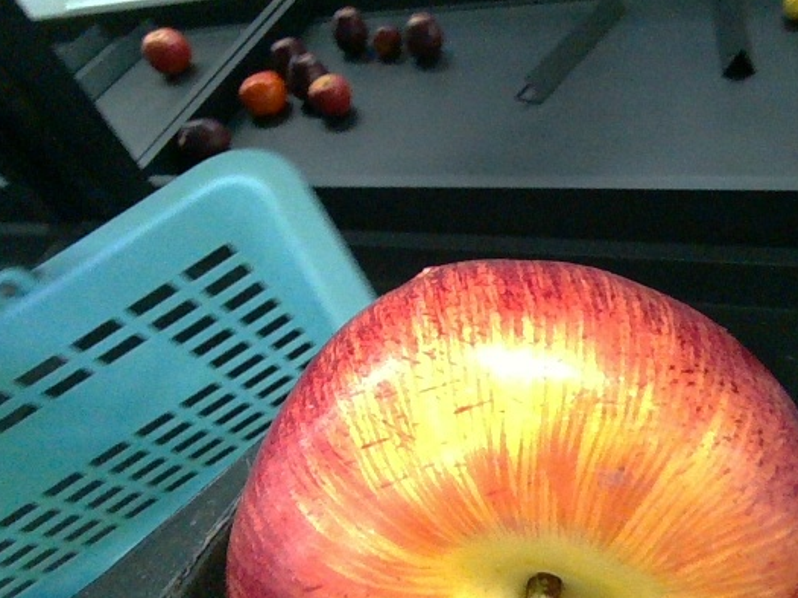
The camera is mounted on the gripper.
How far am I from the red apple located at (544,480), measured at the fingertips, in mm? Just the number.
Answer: 43
